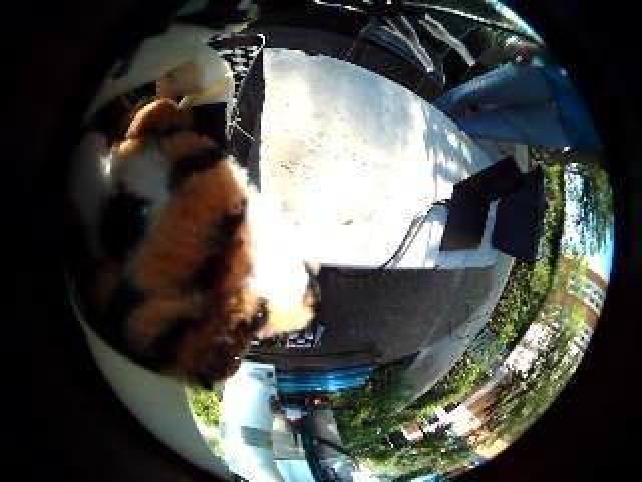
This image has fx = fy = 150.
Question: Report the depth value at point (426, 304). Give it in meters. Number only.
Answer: 1.254

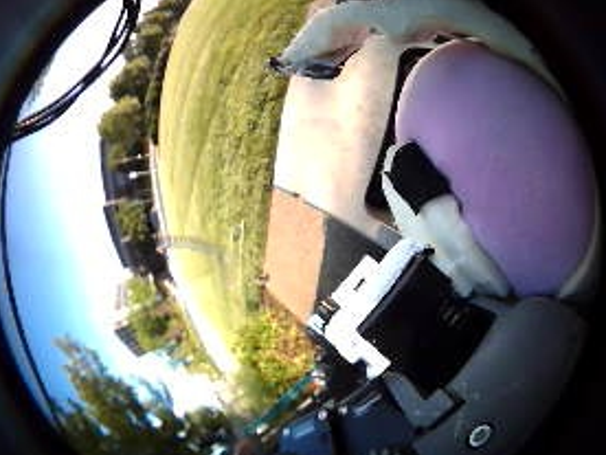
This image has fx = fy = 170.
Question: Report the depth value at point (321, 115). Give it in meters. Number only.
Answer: 0.465

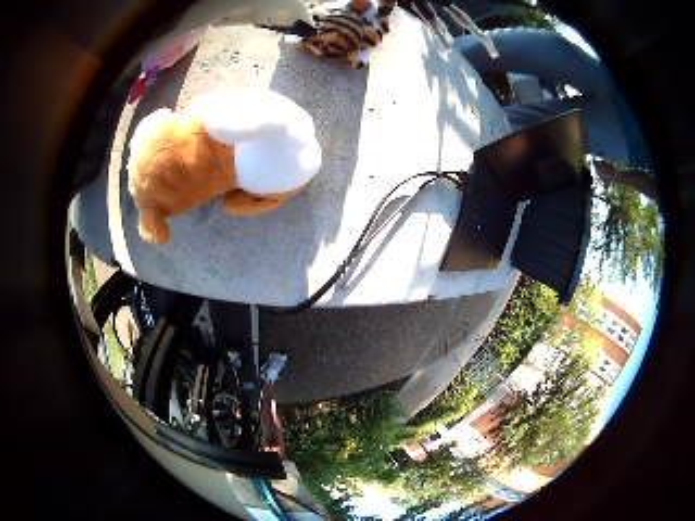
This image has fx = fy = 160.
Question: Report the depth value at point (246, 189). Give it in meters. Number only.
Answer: 0.104

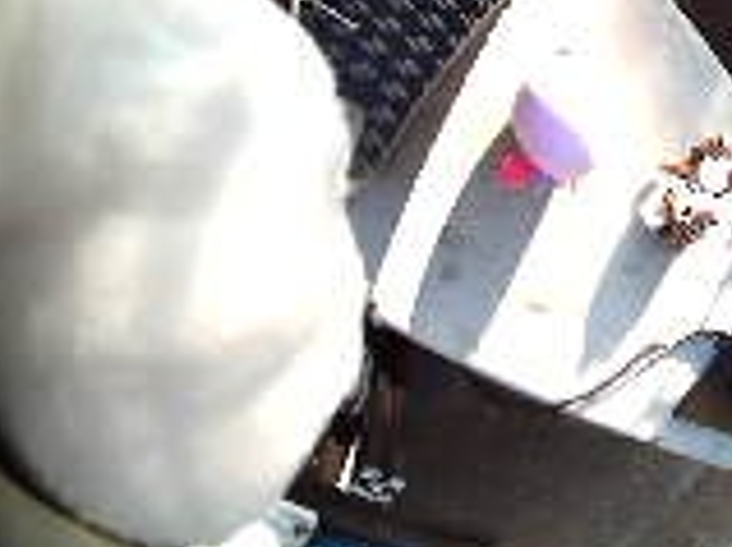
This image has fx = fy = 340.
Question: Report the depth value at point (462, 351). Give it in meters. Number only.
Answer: 0.463

